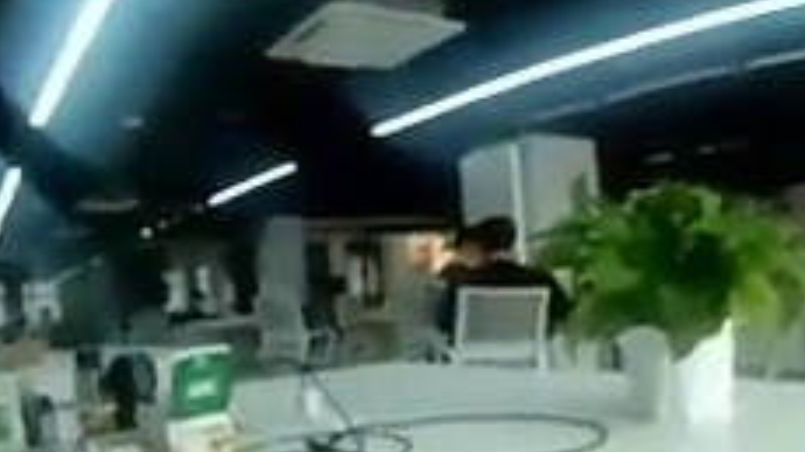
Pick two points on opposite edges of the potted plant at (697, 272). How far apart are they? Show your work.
True span ≈ 24.7 cm
Opposite edges: (618, 341), (769, 211)
Span in pixels = √((769 − 618)² + (341 − 211)²) = 199 px
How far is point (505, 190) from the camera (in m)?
4.683
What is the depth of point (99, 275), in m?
4.705
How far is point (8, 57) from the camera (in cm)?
341.7
